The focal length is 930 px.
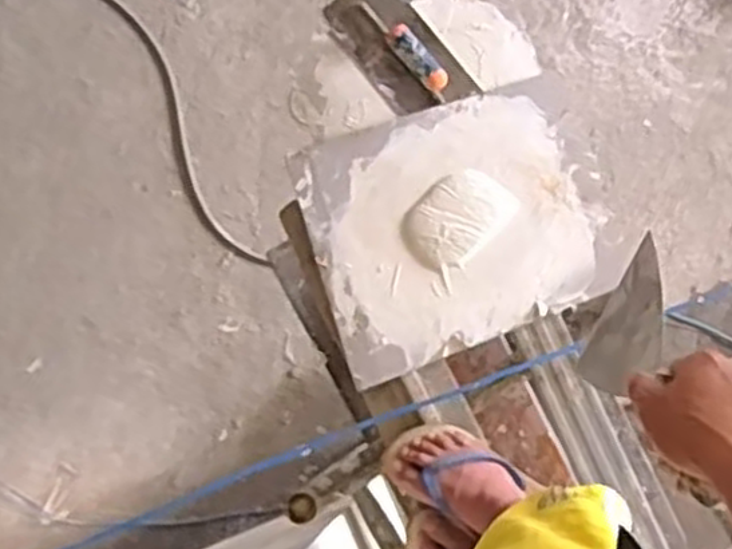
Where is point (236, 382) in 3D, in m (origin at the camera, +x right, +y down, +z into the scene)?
(-0.365, 0.303, 2.703)

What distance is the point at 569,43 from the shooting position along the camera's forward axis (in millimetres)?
2760

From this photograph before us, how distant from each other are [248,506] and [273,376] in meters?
0.37

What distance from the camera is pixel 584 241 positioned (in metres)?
1.39

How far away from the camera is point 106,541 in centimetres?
272.2

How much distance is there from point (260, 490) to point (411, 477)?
141.9cm

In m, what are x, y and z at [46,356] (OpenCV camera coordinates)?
(-0.903, 0.230, 2.749)

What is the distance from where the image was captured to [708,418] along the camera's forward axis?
56.2 centimetres

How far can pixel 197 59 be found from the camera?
2810 millimetres

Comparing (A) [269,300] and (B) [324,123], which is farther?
(A) [269,300]

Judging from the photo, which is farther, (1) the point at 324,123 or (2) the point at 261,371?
(2) the point at 261,371

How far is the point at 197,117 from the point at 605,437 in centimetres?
177.9

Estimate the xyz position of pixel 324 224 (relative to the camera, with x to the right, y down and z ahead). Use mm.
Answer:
(-62, -77, 1423)

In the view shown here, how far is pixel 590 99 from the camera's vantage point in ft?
9.07

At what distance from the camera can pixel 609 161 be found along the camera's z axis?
274.3 centimetres

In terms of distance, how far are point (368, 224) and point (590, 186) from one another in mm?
347

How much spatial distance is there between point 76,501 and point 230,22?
146.0 centimetres

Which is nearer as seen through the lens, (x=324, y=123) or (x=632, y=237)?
(x=324, y=123)

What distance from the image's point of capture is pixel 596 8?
2782mm

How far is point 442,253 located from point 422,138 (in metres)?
0.18

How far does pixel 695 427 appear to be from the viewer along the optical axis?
564 millimetres
